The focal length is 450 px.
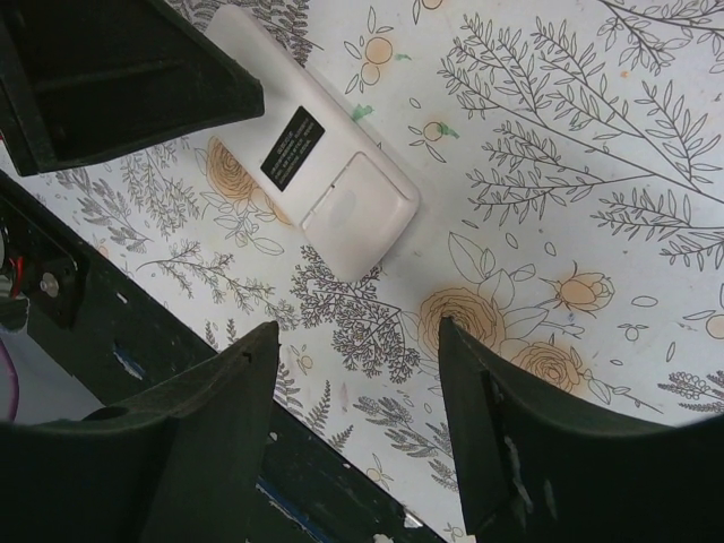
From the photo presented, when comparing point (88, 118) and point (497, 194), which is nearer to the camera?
point (88, 118)

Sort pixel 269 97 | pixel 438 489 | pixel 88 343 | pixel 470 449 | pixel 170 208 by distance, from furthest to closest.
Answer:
pixel 88 343, pixel 170 208, pixel 438 489, pixel 269 97, pixel 470 449

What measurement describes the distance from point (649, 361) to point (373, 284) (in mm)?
121

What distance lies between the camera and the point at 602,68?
0.518ft

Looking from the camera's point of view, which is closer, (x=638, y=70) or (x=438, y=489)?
(x=638, y=70)

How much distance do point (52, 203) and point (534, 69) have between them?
0.33 m

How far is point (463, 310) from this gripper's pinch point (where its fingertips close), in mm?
71

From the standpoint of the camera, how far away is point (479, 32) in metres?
0.17

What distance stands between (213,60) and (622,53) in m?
0.14

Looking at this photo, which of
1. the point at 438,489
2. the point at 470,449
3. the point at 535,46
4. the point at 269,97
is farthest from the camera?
the point at 438,489

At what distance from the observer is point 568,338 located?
0.18 m

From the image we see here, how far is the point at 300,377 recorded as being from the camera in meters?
0.26

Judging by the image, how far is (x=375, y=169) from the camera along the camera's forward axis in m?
0.19

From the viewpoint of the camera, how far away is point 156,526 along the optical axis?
0.07 meters

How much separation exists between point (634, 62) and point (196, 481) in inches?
7.18

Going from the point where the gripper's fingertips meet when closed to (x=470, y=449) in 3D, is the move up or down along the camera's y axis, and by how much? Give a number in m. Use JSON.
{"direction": "down", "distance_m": 0.022}

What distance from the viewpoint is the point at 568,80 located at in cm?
16.3

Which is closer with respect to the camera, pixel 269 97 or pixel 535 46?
pixel 535 46

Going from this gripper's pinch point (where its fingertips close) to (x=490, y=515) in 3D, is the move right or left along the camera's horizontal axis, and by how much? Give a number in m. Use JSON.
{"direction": "right", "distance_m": 0.027}

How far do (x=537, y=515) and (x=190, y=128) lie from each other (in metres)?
0.16

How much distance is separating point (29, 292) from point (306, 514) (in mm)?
284

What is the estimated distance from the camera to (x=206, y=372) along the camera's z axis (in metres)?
0.10

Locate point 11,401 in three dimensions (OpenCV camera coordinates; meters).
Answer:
(-0.330, 0.117, 0.414)

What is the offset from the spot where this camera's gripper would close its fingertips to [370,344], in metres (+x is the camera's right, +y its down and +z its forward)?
(0.006, 0.016, 0.079)

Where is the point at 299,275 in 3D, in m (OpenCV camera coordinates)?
(-0.034, -0.001, 0.239)

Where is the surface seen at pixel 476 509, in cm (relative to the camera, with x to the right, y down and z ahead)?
(2.6, 5.3, 10.0)

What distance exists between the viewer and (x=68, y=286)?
0.33 m
